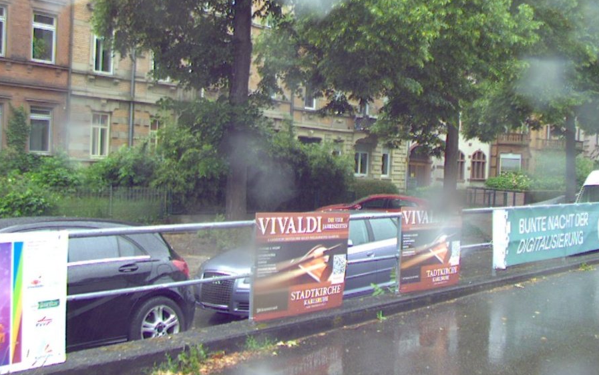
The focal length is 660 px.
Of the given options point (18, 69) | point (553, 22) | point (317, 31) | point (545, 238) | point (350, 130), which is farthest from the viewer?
point (350, 130)

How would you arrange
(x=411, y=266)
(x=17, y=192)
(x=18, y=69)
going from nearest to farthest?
(x=411, y=266) < (x=17, y=192) < (x=18, y=69)

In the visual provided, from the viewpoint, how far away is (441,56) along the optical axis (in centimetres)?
1481

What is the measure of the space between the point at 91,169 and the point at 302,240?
2190cm

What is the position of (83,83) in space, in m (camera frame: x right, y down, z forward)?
(-9.13, -4.20, 27.09)

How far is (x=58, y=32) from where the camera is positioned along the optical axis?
26169 mm

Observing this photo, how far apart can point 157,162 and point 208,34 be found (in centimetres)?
782

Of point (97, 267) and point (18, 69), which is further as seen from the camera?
point (18, 69)

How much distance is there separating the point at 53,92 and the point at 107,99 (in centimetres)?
257

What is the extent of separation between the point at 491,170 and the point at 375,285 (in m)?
46.5

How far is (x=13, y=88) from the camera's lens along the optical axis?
24.9 metres

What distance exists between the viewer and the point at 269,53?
25.0 meters

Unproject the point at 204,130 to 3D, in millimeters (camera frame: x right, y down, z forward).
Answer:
(-2302, -1308, 15758)

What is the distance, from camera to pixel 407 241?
6781mm

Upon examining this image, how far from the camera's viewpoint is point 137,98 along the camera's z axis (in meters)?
28.9

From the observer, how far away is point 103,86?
1096 inches

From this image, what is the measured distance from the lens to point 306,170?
27.4m

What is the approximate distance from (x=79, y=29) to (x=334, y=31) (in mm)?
17921

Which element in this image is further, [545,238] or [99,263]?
[545,238]

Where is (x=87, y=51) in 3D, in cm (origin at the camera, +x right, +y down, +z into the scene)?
(-894, -549, 2714)

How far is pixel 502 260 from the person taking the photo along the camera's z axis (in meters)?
8.19

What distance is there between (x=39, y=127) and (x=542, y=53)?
19229 millimetres

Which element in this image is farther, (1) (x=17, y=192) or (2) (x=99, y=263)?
(1) (x=17, y=192)
